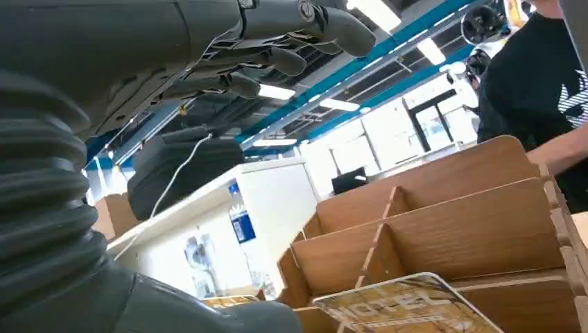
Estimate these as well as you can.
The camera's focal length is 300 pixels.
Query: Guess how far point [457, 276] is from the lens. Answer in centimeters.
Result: 21.1 centimeters.
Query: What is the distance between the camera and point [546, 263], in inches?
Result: 7.2 inches.
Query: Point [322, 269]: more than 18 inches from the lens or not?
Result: No.
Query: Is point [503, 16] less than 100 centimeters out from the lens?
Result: No.
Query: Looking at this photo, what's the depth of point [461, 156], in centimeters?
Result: The camera is 23.7 centimeters from point [461, 156].
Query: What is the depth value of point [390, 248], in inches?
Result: 8.8 inches, roughly.
